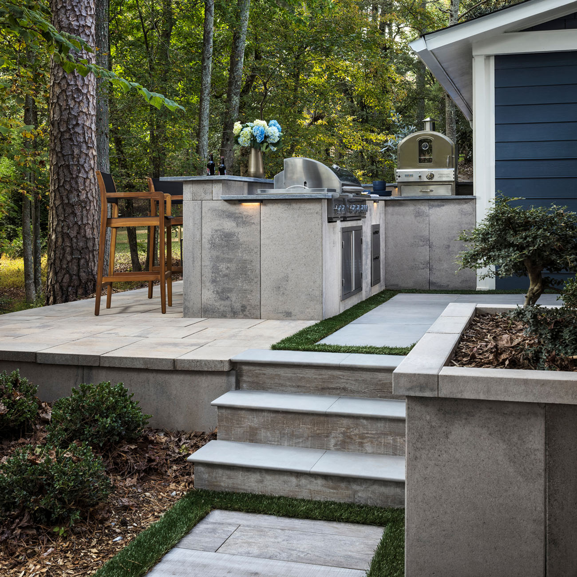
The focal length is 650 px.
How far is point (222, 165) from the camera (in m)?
5.58
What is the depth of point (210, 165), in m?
5.56
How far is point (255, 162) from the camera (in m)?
5.93
